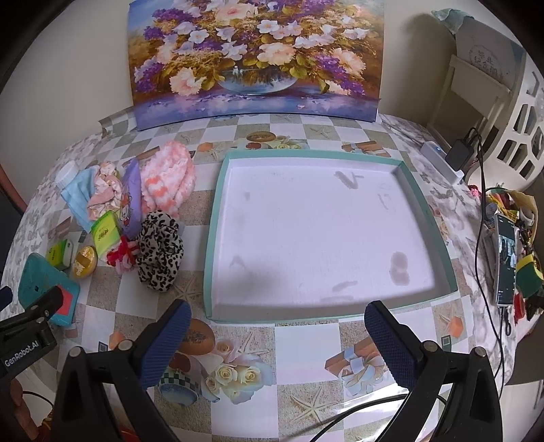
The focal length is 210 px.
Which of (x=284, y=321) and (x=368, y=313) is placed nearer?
(x=368, y=313)

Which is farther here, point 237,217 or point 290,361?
point 237,217

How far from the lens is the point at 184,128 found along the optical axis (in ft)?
1.249

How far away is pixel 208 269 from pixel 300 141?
0.899 ft

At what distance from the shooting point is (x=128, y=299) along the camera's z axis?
0.201 m

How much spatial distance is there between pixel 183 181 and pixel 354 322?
26.9 cm

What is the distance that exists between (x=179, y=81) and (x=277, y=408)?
22.94 inches

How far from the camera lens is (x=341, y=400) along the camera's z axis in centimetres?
15.5

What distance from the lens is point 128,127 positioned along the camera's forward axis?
412 millimetres

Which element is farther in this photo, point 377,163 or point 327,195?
point 377,163

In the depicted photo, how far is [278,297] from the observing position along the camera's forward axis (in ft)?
0.686

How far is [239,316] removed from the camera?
199 mm

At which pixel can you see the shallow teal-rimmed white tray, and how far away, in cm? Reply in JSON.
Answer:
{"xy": [214, 238], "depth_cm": 21.8}

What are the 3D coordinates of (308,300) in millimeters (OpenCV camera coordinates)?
(34, 63, 208)

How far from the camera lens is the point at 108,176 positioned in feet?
0.757

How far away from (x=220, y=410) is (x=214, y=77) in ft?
1.810

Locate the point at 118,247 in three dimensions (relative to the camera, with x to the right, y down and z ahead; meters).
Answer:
(-0.200, 0.010, 0.211)

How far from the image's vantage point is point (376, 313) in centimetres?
8.9
